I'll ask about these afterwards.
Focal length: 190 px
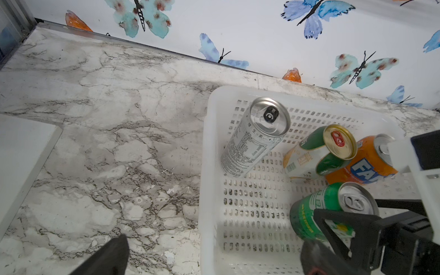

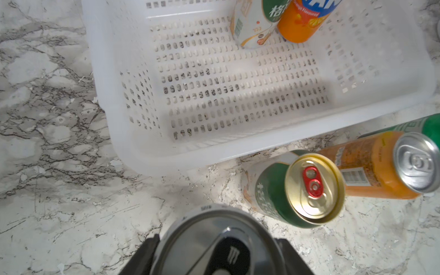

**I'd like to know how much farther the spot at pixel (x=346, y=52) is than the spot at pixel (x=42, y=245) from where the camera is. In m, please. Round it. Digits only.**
0.07

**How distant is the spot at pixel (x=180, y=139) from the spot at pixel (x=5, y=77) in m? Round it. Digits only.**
0.24

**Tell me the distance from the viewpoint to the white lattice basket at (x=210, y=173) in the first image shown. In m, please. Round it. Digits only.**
0.22

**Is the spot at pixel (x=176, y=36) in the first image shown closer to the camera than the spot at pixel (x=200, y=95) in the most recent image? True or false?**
False

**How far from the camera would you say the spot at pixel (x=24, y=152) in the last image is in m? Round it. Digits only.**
0.22

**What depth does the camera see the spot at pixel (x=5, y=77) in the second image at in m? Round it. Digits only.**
0.23

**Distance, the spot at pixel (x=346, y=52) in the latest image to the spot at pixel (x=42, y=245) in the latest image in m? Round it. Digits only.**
0.45

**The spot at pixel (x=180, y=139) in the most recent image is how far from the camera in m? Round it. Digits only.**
0.25

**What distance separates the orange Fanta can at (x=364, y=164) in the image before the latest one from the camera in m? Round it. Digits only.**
0.29

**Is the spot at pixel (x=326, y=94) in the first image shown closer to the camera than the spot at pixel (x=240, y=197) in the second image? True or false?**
False

